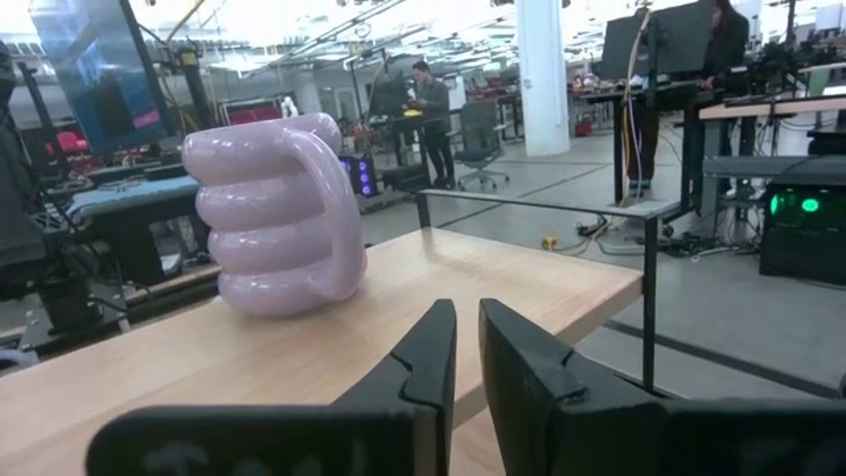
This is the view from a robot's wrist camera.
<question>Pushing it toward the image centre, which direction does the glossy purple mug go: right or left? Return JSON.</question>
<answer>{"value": "right"}</answer>
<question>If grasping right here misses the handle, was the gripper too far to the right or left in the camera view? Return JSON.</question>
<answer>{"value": "right"}</answer>
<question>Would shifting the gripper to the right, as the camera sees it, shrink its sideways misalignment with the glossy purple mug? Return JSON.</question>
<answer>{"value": "no"}</answer>
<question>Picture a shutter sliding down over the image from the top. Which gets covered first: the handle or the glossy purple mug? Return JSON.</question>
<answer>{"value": "the glossy purple mug"}</answer>
